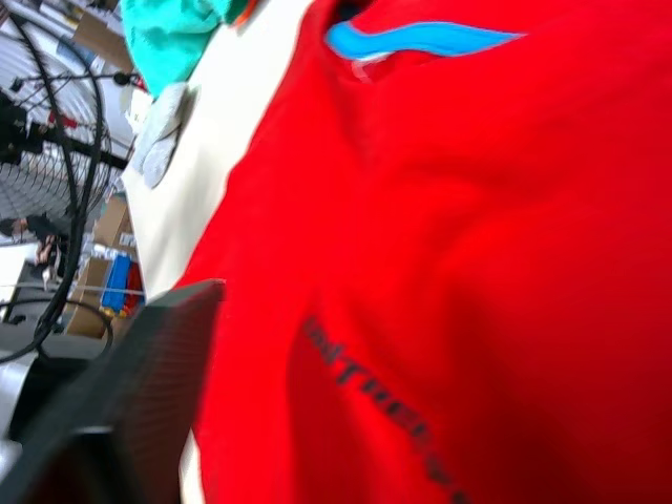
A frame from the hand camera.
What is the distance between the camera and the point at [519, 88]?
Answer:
approx. 4.8 inches
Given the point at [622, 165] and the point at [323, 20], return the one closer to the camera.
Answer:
the point at [622, 165]
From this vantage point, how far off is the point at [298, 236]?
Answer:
approx. 7.0 inches
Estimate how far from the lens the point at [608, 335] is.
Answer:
approx. 3.5 inches
